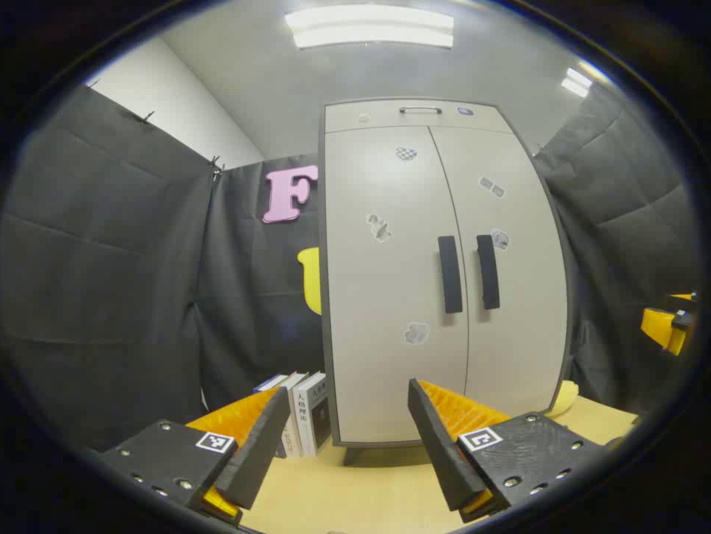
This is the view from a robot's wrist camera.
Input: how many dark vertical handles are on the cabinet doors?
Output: there are two dark vertical handles.
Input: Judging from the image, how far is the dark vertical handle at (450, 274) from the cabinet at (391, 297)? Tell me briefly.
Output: 116 mm or so.
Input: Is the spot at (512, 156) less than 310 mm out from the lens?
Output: No.
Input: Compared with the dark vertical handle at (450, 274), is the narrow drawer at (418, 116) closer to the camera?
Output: No.
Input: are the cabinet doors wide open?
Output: no, they're closed.
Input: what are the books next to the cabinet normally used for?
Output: they're normally used for reading.
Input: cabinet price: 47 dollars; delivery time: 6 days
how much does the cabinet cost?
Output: 47 dollars
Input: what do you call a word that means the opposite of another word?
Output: an antonym
